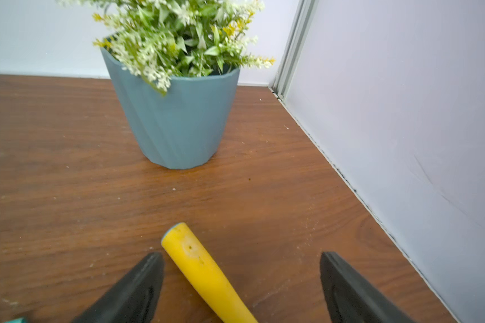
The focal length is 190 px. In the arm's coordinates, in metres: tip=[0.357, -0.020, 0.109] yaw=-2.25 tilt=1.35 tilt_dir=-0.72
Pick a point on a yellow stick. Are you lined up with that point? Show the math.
Yellow stick: pixel (189, 254)
Spot straight below the gripper: (216, 308)
Offset right in the picture ≈ -0.025 m
Offset up in the picture ≈ 0.031 m
Picture right, in the arm's axes = (cos(yaw), sin(yaw)) = (cos(-2.25), sin(-2.25)) = (-0.628, -0.778)
Picture up, in the arm's axes = (-sin(yaw), cos(yaw)) = (0.778, -0.628)
Move = offset right × picture right + offset up × picture up = -0.025 × (-0.628, -0.778) + 0.031 × (0.778, -0.628) = (0.040, 0.000) m
Target = tip + move = (0.357, -0.020) + (0.040, 0.000) = (0.397, -0.020) m
Distance to move = √(0.040² + 0.000²) = 0.040 m
Lined up (within 0.02 m)? 0.040 ≥ 0.02, so no
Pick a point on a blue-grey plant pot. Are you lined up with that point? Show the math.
Blue-grey plant pot: pixel (178, 122)
Spot straight below the gripper: (216, 308)
Offset right in the picture ≈ -0.055 m
Offset up in the picture ≈ 0.122 m
Picture right, in the arm's axes = (cos(yaw), sin(yaw)) = (cos(-2.25), sin(-2.25)) = (-0.628, -0.778)
Picture up, in the arm's axes = (-sin(yaw), cos(yaw)) = (0.778, -0.628)
Move = offset right × picture right + offset up × picture up = -0.055 × (-0.628, -0.778) + 0.122 × (0.778, -0.628) = (0.129, -0.034) m
Target = tip + move = (0.357, -0.020) + (0.129, -0.034) = (0.486, -0.054) m
Distance to move = √(0.129² + (-0.034)²) = 0.133 m
Lined up (within 0.02 m)? 0.133 ≥ 0.02, so no
